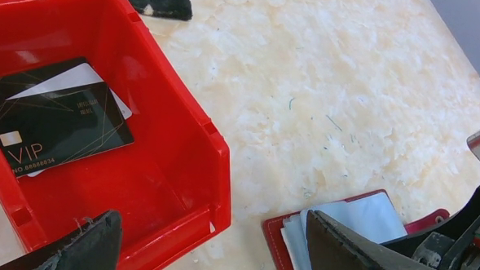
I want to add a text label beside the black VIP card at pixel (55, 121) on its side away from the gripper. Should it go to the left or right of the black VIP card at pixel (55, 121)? left
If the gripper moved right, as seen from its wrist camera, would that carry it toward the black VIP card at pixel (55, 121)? no
